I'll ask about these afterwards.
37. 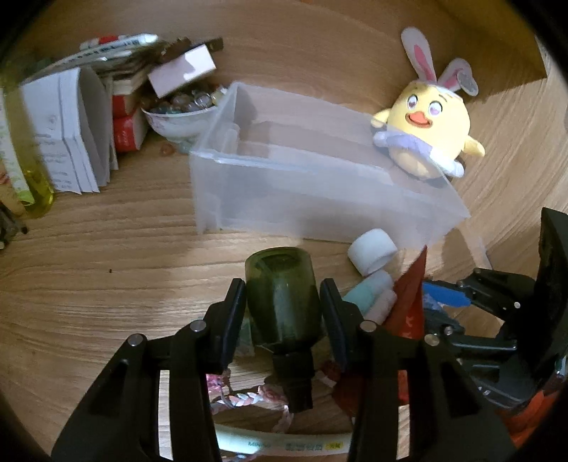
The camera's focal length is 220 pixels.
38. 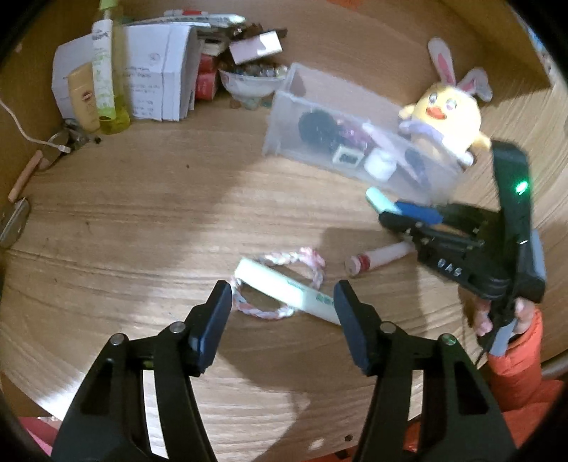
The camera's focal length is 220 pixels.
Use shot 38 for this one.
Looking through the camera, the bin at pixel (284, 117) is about 19.1 centimeters away.
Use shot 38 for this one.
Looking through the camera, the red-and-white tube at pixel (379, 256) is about 17.2 centimeters away.
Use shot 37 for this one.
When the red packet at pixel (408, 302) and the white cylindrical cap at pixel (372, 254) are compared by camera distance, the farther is the white cylindrical cap.
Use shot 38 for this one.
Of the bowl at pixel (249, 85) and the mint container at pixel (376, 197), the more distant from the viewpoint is the bowl.
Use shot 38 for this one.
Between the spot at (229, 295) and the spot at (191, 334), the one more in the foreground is the spot at (191, 334).
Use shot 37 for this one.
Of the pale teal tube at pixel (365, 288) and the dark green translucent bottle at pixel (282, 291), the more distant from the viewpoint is the pale teal tube.
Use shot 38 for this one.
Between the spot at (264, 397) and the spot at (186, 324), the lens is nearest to the spot at (186, 324).
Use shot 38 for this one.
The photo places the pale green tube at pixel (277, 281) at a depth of 13.0 centimeters.
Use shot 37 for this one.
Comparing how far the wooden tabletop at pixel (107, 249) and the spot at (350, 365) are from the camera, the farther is the wooden tabletop at pixel (107, 249).
